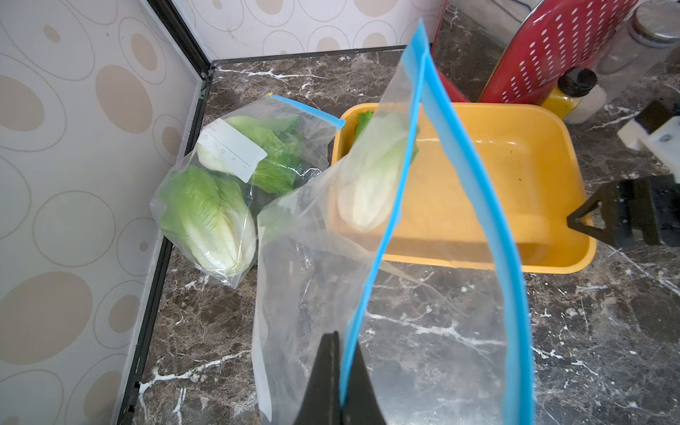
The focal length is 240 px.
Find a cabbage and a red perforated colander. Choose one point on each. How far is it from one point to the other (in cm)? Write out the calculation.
Cabbage: at (206, 222), depth ≈ 35.0 cm
Red perforated colander: at (565, 31), depth ≈ 31.9 cm
Gap in the image plane ≈ 55.5 cm
Depth gap = 35.0 − 31.9 = 3.1 cm
Distance = √(gap in the image plane² + depth gap²) = √(55.5² + 3.1²) = 55.6 cm
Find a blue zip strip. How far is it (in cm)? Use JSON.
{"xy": [336, 121], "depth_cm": 37.8}
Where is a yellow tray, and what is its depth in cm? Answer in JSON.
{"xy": [518, 135], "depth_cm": 40.3}
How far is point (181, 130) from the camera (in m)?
0.56
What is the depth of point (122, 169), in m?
0.42
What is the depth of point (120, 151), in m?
0.41
